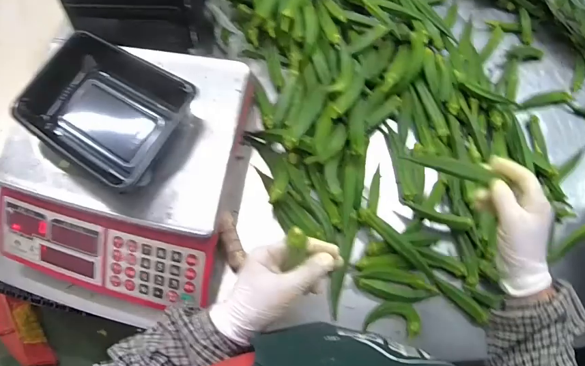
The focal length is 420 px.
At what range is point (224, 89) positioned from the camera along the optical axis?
1.593ft

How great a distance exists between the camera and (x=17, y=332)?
1148 millimetres

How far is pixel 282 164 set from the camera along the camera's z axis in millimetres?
544

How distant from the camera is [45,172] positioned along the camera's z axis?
17.02 inches

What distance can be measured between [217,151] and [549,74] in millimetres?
614

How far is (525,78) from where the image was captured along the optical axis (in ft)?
2.104

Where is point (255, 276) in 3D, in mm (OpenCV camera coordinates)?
(-33, 85, 371)

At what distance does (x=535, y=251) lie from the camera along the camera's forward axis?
0.346 meters

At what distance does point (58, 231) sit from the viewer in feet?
1.501

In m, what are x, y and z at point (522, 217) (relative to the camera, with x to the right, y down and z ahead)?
(0.217, 0.041, 0.355)

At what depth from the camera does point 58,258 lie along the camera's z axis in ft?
1.523

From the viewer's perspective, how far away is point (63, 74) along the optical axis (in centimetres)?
45.5

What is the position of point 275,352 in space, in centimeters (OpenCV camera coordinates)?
(-1.1, 11.4, 26.5)
